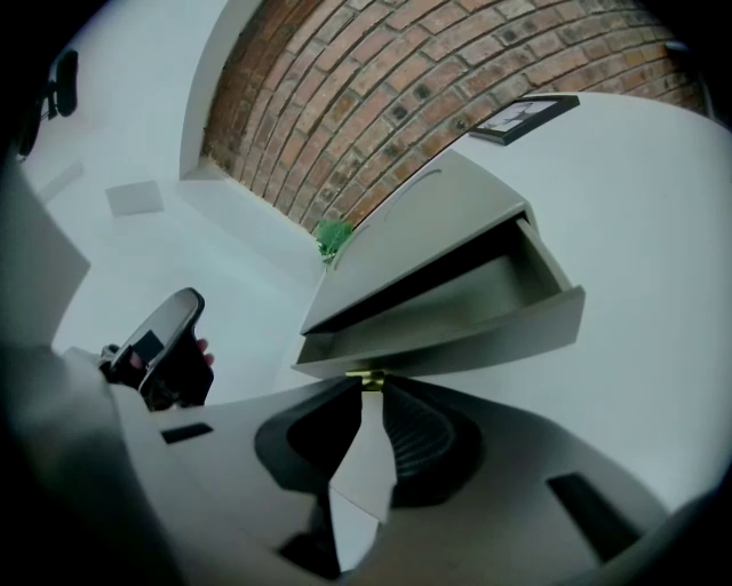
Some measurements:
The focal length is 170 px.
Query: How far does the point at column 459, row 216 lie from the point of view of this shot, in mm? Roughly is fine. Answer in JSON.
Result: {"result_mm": 83}
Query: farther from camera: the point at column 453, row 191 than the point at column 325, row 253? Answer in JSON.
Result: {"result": false}
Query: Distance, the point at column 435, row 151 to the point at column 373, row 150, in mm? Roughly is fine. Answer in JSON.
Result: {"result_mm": 166}
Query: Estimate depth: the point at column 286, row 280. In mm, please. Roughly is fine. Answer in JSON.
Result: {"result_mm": 569}
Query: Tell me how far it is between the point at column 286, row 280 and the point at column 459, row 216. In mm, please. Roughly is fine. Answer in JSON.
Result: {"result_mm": 596}
